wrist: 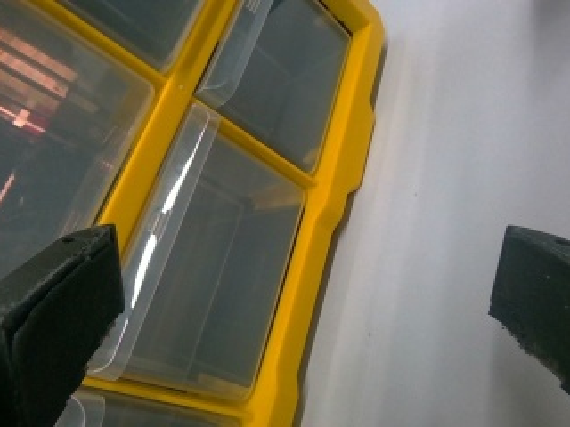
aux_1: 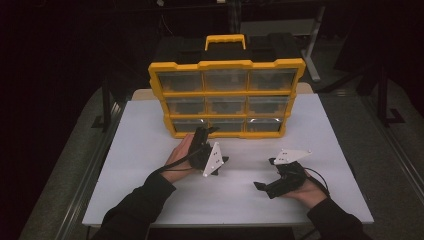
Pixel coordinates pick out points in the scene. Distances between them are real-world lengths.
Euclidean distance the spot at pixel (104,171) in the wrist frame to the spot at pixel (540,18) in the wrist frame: 211 mm
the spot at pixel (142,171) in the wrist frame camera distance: 154 mm
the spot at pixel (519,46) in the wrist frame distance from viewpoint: 189 mm
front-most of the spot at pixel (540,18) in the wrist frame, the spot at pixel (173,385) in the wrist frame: the spot at pixel (173,385) in the wrist frame
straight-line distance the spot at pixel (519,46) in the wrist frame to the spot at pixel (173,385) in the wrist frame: 221 mm
